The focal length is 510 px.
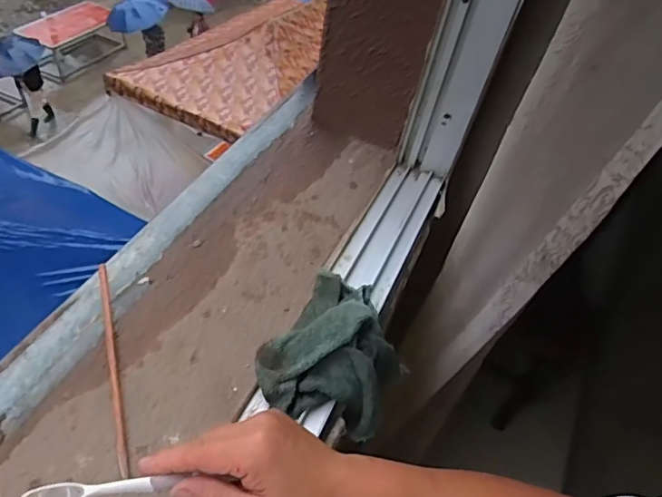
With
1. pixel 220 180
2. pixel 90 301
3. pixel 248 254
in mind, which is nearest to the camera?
pixel 90 301

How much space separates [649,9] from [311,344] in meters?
0.386

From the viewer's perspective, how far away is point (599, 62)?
0.445 m

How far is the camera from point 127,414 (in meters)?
0.417

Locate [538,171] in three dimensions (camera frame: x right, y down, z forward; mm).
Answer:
(218, -80, 536)

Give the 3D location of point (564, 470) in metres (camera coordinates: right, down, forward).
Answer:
(0.655, 0.621, 1.430)

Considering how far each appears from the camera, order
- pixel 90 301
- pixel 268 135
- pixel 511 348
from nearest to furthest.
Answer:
pixel 90 301, pixel 268 135, pixel 511 348

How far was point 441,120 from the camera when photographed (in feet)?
2.031

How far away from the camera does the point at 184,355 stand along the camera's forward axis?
0.464 meters

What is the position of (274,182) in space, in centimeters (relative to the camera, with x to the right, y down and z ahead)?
(-7.1, -8.2, 64.0)

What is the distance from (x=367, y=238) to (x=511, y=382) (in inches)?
37.85

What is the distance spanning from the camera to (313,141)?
701mm

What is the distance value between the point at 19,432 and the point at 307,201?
371 millimetres

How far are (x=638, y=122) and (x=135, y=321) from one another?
48.9cm

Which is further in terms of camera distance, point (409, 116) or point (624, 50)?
point (409, 116)

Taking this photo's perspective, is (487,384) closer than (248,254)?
No

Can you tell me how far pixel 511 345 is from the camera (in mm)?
1343

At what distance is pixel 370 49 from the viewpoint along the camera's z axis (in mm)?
617

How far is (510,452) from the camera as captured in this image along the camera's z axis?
1.375 metres

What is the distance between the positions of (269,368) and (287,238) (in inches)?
7.11

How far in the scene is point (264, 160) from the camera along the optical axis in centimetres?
66.8

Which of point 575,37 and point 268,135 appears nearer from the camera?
point 575,37

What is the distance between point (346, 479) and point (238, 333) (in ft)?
0.599
